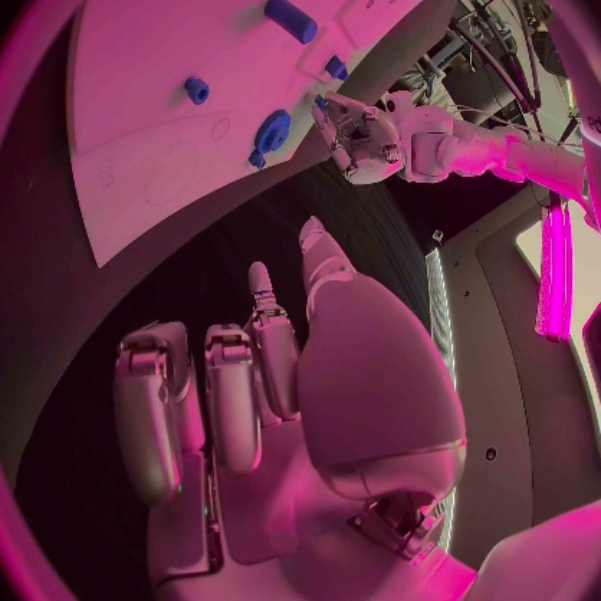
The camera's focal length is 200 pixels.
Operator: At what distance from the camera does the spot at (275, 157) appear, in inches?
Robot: 13.1 inches
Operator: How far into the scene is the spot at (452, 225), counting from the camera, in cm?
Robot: 216.2 centimetres
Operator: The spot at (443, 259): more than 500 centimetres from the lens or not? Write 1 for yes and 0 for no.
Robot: 0
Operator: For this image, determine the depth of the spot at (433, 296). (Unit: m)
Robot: 2.150 metres
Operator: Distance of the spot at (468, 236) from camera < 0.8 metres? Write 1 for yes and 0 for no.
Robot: 0
